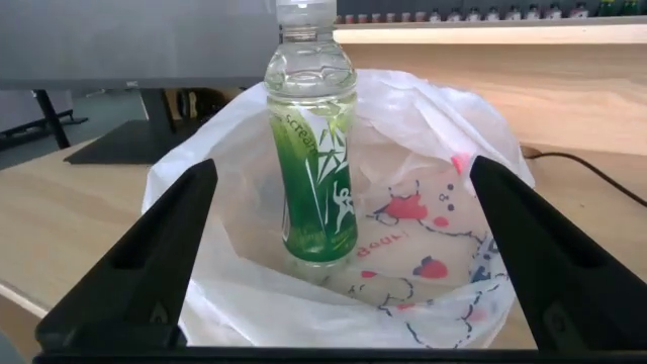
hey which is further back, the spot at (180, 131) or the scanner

No scanner in view, so I can't say.

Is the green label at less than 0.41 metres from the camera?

yep

